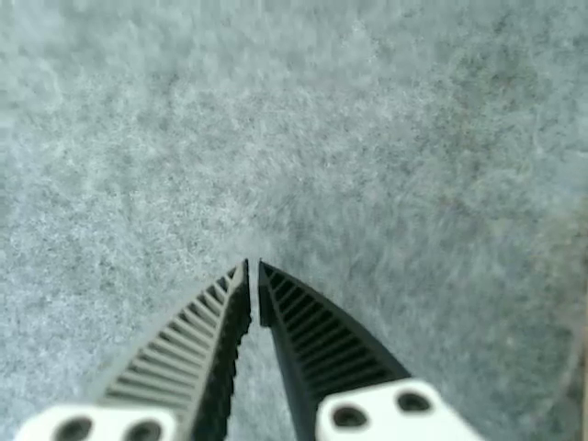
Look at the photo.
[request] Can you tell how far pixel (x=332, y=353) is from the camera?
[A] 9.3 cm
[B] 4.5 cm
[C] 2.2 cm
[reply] [A] 9.3 cm
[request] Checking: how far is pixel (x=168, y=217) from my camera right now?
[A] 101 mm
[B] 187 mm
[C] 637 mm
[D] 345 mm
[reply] [B] 187 mm
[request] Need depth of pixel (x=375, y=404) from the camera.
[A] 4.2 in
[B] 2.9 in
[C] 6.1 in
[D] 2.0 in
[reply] [B] 2.9 in
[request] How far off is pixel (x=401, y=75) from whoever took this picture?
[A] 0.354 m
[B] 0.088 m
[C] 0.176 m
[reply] [C] 0.176 m
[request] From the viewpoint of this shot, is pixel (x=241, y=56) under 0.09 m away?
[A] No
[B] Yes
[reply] [A] No
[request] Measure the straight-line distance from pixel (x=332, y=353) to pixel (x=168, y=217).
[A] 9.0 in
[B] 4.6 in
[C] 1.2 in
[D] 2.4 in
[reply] [B] 4.6 in
